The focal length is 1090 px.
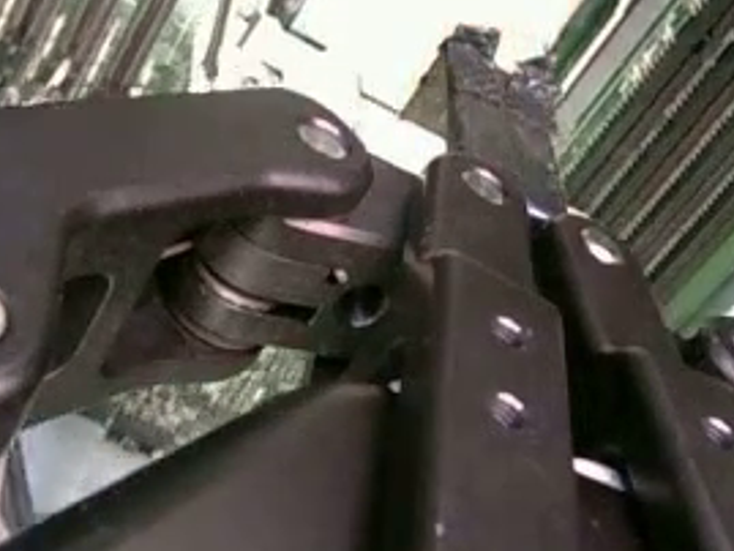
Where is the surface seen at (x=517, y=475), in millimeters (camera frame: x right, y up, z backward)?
(11, -14, -77)

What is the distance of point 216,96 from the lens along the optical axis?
0.361 feet

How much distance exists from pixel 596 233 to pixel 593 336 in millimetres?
26

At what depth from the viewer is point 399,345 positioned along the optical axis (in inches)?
3.86

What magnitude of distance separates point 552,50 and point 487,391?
13.4cm

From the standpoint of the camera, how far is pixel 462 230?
0.359 feet

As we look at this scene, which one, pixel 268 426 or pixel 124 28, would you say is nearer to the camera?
pixel 268 426

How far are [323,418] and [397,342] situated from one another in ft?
0.057

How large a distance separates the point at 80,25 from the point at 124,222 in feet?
0.437

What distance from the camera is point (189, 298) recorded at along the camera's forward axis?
109mm

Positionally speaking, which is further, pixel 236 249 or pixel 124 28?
pixel 124 28

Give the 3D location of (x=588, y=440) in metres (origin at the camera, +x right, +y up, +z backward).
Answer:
(0.021, -0.015, -0.104)

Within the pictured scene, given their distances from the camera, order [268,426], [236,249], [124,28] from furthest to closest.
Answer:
1. [124,28]
2. [236,249]
3. [268,426]

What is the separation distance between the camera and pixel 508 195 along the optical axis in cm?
12.4

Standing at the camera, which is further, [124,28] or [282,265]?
[124,28]

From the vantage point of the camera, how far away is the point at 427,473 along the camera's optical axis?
0.074m

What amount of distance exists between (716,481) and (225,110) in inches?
2.27

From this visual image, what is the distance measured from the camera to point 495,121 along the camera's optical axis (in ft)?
0.474

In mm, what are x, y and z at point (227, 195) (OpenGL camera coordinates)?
(-13, 7, -99)

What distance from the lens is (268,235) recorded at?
0.107 m

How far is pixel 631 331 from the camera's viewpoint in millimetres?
109

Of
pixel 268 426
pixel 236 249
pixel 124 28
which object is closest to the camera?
pixel 268 426
